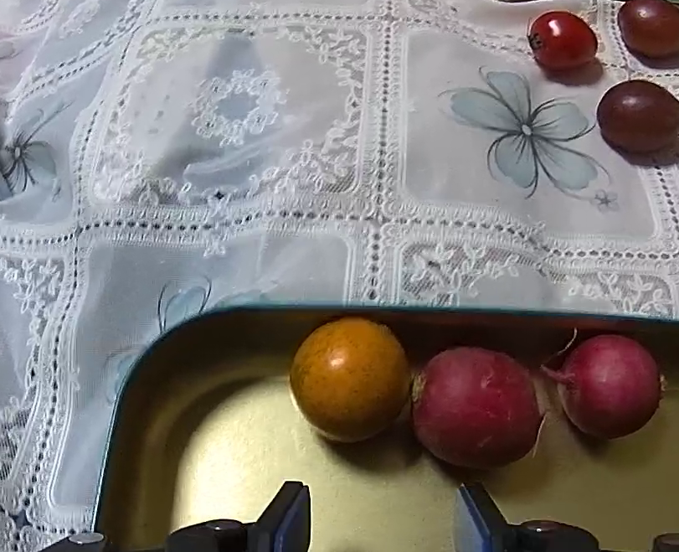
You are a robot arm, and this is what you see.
What's the distance to point (120, 322) from the camera position, in cm?
24.0 centimeters.

What's the distance to point (323, 85) from the camera position, in cm?
27.8 centimeters.

What's the distance to point (210, 391) from the camera position, in cm?
21.1 centimeters.

What's the distance to point (649, 497) from the camera position, in cm?
19.3 centimeters.

What's the distance to point (330, 189) from the camera position, in cm?
24.3 centimeters.

What's the distance to point (38, 241) from the camera position, in cm?
27.5 centimeters.

How far into the scene is point (672, 327), counting from the camera, in cm?
19.6 centimeters.

